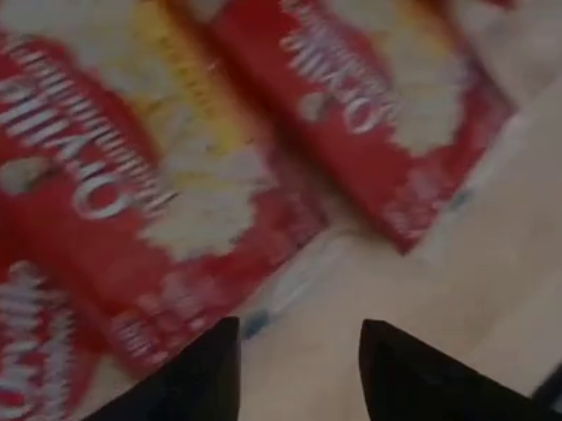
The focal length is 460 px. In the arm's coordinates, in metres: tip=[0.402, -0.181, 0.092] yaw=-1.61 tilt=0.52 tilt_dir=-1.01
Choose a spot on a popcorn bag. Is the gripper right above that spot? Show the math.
Popcorn bag: at (132, 170)
Where the gripper would land: (213, 300)
Gap right in the image ≈ -0.028 m
Gap up in the image ≈ 0.047 m
Image right, in the arm's axes = (cos(yaw), sin(yaw)) = (cos(-1.61), sin(-1.61)) = (-0.039, -0.999)
Image up, in the arm's axes = (-sin(yaw), cos(yaw)) = (0.999, -0.039)
Move = gap right × image right + gap up × image up = -0.028 × (-0.039, -0.999) + 0.047 × (0.999, -0.039) = (0.048, 0.026) m
Target = tip + move = (0.402, -0.181) + (0.048, 0.026) = (0.450, -0.155) m
Length of the move = √(0.048² + 0.026²) = 0.055 m
Lined up (within 0.02 m)? 0.055 ≥ 0.02, so no
